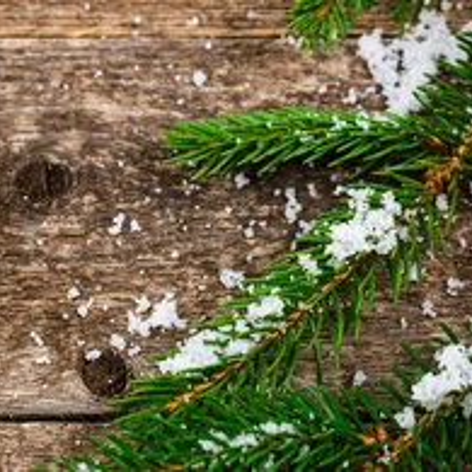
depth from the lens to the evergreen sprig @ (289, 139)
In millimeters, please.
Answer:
about 640 mm
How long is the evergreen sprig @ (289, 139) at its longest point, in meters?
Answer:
about 0.08 m
